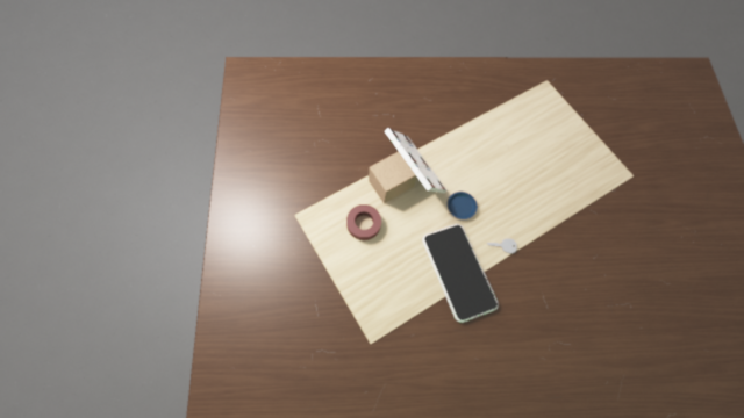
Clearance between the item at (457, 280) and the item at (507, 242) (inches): 1.1
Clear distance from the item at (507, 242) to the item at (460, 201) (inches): 2.0
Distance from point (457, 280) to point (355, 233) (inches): 7.2
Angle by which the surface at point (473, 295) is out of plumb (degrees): 90
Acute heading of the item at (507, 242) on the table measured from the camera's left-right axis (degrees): 6
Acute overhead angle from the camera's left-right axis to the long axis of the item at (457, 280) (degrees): 70
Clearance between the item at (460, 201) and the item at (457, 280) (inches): 0.4
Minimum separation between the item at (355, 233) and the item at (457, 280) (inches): 2.9
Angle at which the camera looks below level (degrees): 68
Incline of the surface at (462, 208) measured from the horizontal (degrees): 1
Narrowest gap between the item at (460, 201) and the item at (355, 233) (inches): 4.7
